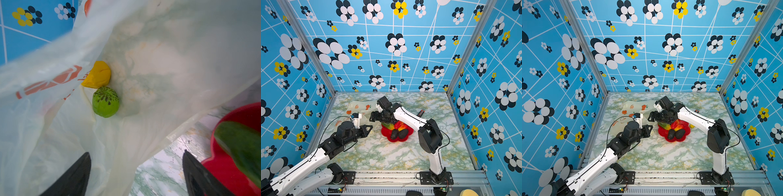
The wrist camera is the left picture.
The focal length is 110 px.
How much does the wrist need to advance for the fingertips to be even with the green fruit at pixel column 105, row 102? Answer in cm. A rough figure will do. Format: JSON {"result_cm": 15}
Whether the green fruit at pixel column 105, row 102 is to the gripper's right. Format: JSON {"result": false}
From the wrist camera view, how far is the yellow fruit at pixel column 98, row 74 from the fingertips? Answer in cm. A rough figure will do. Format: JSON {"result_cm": 22}
